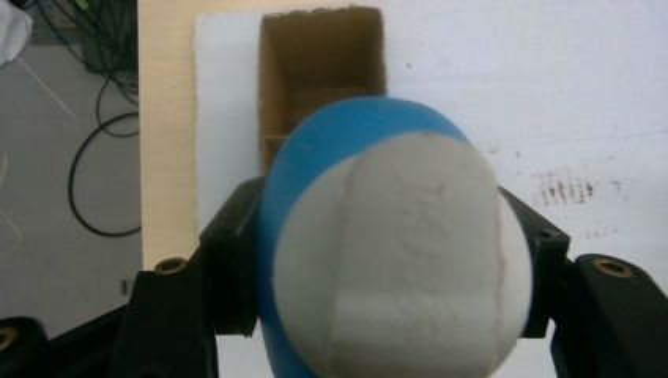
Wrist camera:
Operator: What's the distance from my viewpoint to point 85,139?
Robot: 44.8 inches
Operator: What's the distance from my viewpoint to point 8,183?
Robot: 44.8 inches
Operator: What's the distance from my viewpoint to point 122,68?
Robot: 43.9 inches
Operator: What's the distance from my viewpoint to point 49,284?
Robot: 43.7 inches
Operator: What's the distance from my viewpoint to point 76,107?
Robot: 45.1 inches
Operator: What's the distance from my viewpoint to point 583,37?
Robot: 16.9 inches
